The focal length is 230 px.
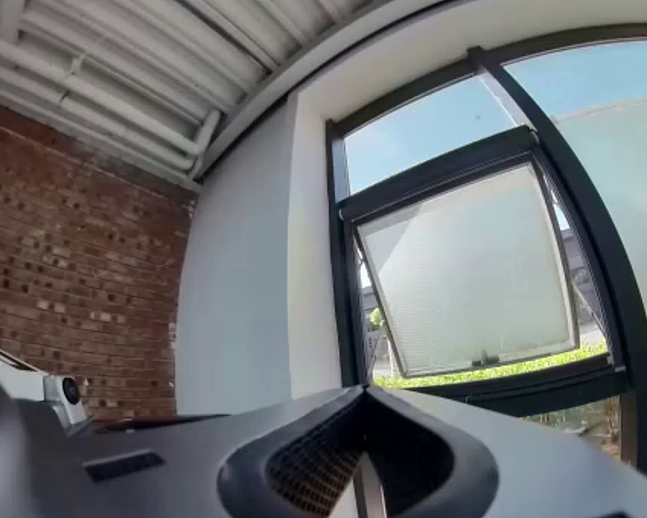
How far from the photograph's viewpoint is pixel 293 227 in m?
0.81

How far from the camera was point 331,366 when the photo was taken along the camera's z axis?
0.75m

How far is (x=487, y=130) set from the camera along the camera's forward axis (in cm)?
78.1

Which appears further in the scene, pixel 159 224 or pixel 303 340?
pixel 159 224

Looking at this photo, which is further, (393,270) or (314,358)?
(393,270)

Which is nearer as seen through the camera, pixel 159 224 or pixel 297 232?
pixel 297 232

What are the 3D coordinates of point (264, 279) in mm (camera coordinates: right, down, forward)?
(-207, 70, 801)

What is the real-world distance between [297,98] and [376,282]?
1059 mm

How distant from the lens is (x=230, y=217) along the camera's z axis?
116.8 cm

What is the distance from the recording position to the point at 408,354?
979 mm

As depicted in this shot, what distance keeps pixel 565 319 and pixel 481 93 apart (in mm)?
1112

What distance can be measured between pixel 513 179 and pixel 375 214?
1.906ft

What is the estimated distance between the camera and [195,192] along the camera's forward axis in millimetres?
1757

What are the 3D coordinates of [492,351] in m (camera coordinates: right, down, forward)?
(0.693, 0.385, 0.749)

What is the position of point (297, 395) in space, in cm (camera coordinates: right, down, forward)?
(-8.3, 38.0, 59.3)

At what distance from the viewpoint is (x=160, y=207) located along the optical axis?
1500mm

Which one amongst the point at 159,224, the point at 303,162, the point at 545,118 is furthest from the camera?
the point at 159,224

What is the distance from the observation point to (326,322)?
80.5 centimetres

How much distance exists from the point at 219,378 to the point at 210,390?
114mm

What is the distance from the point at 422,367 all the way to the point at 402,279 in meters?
0.44

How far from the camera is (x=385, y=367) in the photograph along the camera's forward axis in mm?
1015

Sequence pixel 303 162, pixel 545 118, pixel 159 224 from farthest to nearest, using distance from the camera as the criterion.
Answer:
pixel 159 224
pixel 303 162
pixel 545 118

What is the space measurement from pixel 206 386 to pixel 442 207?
4.214ft
